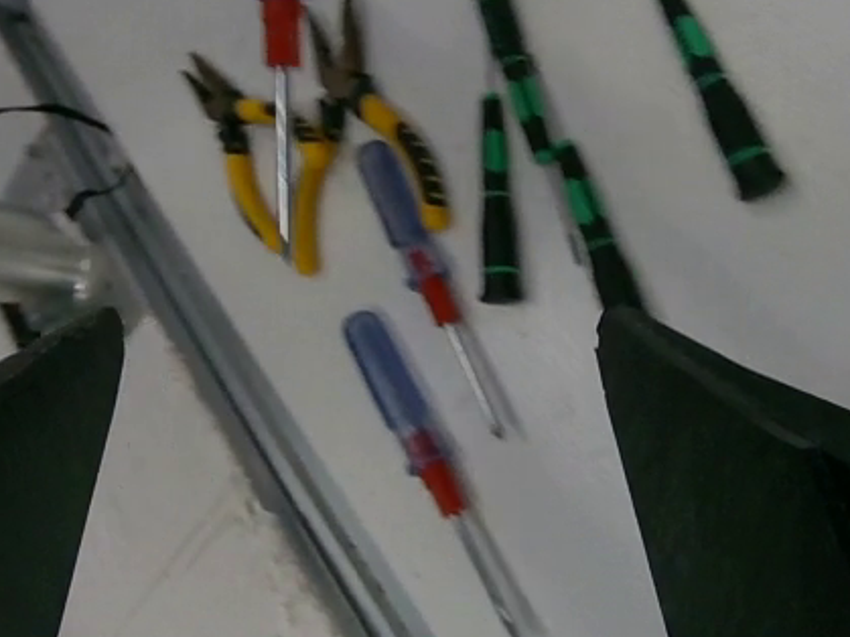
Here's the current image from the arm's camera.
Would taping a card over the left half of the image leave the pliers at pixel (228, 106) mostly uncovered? No
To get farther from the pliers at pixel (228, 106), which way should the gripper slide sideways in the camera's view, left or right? Right
